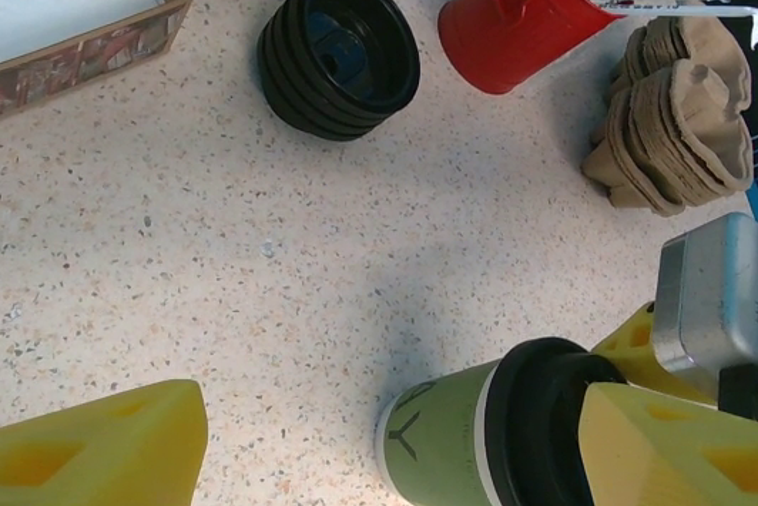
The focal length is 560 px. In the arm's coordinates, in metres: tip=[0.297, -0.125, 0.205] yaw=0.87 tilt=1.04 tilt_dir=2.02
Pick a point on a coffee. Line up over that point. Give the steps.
Coffee: pixel (449, 448)
Spot straight below the gripper: (136, 439)
Gap right in the image ≈ 0.114 m
Gap up in the image ≈ -0.002 m
Image right, in the arm's axes = (cos(yaw), sin(yaw)) = (cos(0.87), sin(0.87)) = (0.645, 0.764)
Image up, in the arm's axes = (-sin(yaw), cos(yaw)) = (-0.764, 0.645)
Move = gap right · image right + gap up · image up = 0.114 · (0.645, 0.764) + (-0.002) · (-0.764, 0.645) = (0.075, 0.086) m
Goal = tip + move = (0.297, -0.125) + (0.075, 0.086) = (0.372, -0.039) m
Distance to move = √(0.075² + 0.086²) = 0.114 m
Lined up already (within 0.02 m)? 0.114 ≥ 0.02, so no
